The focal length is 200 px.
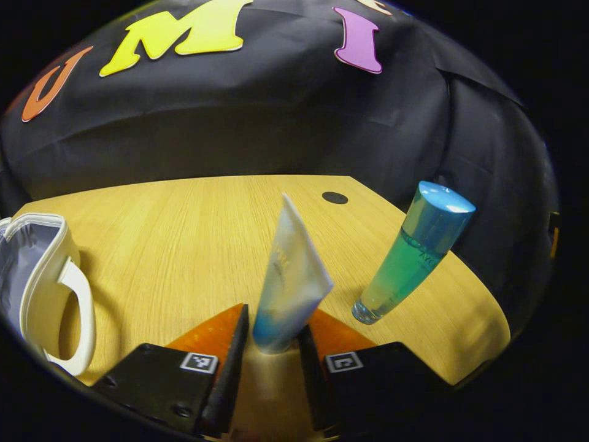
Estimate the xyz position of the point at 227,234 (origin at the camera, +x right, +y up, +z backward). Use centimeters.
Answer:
(-8.4, -1.9, -23.6)

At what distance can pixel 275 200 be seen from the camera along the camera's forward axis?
1.089 ft

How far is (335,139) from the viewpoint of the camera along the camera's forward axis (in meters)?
0.43

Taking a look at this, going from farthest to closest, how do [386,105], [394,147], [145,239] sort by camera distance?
[394,147]
[386,105]
[145,239]

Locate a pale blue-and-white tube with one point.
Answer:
(291,276)

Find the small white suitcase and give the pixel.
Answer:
(37,276)

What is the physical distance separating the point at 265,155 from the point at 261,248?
0.27 m

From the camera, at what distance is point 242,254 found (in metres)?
0.21

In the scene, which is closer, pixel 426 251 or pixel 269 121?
pixel 426 251

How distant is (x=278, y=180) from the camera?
1.354 ft

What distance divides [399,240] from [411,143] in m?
0.59

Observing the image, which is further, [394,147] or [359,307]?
[394,147]

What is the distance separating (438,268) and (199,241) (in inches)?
13.69

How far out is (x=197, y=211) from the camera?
0.27 meters

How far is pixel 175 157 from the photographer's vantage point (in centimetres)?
33.1

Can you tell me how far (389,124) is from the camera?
1.436 feet

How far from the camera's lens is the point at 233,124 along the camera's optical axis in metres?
0.33

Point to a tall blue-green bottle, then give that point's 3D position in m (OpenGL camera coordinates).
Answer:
(413, 252), at (0.072, -0.020, -0.099)

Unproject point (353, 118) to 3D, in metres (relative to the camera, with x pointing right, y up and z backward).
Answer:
(0.151, 0.284, -0.400)

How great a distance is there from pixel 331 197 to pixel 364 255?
0.550ft

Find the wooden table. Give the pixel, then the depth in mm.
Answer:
(180, 245), 201 mm
